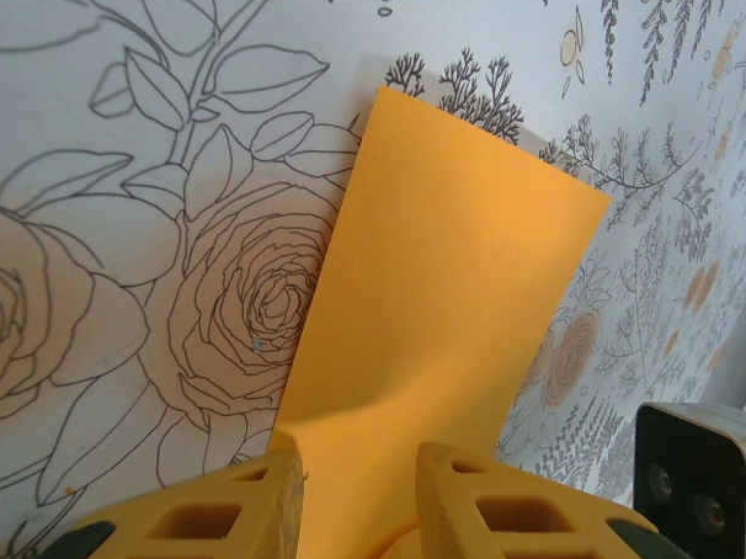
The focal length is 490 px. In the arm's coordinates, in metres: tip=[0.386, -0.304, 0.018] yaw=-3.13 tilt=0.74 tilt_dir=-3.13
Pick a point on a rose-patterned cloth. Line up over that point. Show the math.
Rose-patterned cloth: pixel (144, 239)
Spot straight below the gripper: (329, 447)
Error right in the image ≈ -0.028 m
Error up in the image ≈ 0.052 m
Image right, in the arm's axes = (cos(yaw), sin(yaw)) = (cos(-3.13), sin(-3.13)) = (-1.000, -0.012)
Image up, in the arm's axes = (-sin(yaw), cos(yaw)) = (0.012, -1.000)
Move = error right · image right + error up · image up = -0.028 · (-1.000, -0.012) + 0.052 · (0.012, -1.000) = (0.029, -0.052) m
New position = tip + move = (0.386, -0.304) + (0.029, -0.052) = (0.415, -0.356) m
Length of the move = √(0.029² + (-0.052)²) = 0.060 m
Lined up to begin with (within 0.02 m)? 0.060 ≥ 0.02, so no
